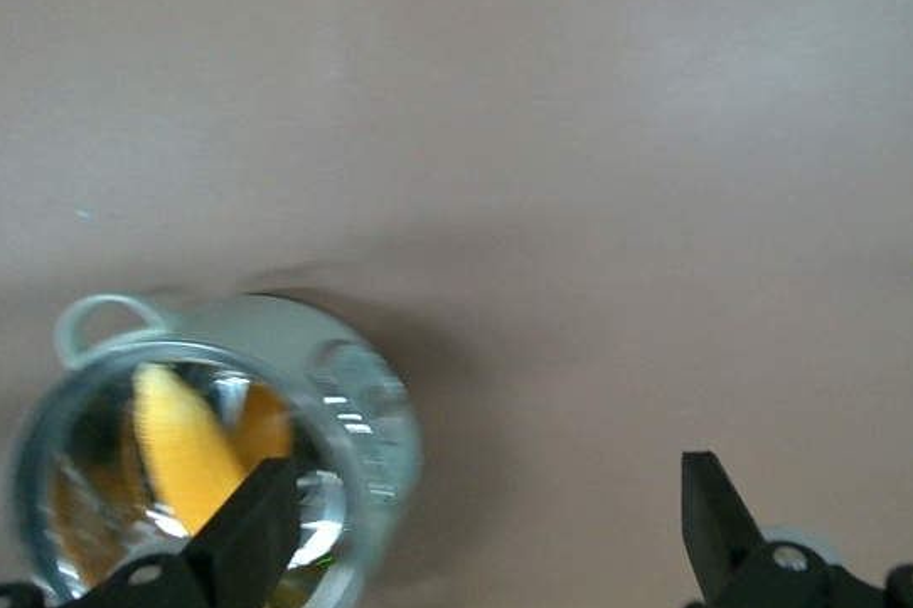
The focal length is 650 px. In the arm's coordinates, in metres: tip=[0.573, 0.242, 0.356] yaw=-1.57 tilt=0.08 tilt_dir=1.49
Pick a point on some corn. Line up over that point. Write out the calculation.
Corn: pixel (184, 450)
Spot straight below the gripper: (554, 250)
Error right in the image ≈ -0.234 m
Error up in the image ≈ -0.110 m
Image right, in the arm's axes = (cos(yaw), sin(yaw)) = (cos(-1.57), sin(-1.57)) = (0.001, -1.000)
Image up, in the arm's axes = (-sin(yaw), cos(yaw)) = (1.000, 0.001)
Move = error right × image right + error up × image up = -0.234 × (0.001, -1.000) + (-0.110) × (1.000, 0.001) = (-0.110, 0.234) m
Goal = tip + move = (0.573, 0.242) + (-0.110, 0.234) = (0.463, 0.476) m
Length of the move = √((-0.110)² + 0.234²) = 0.259 m
Already lined up (within 0.02 m)? 0.259 ≥ 0.02, so no
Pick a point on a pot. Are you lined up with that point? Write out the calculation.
Pot: pixel (373, 450)
Spot straight below the gripper: (554, 250)
Error right in the image ≈ -0.117 m
Error up in the image ≈ -0.117 m
Image right, in the arm's axes = (cos(yaw), sin(yaw)) = (cos(-1.57), sin(-1.57)) = (0.001, -1.000)
Image up, in the arm's axes = (-sin(yaw), cos(yaw)) = (1.000, 0.001)
Move = error right × image right + error up × image up = -0.117 × (0.001, -1.000) + (-0.117) × (1.000, 0.001) = (-0.117, 0.117) m
Goal = tip + move = (0.573, 0.242) + (-0.117, 0.117) = (0.456, 0.359) m
Length of the move = √((-0.117)² + 0.117²) = 0.165 m
Lined up (within 0.02 m)? 0.165 ≥ 0.02, so no
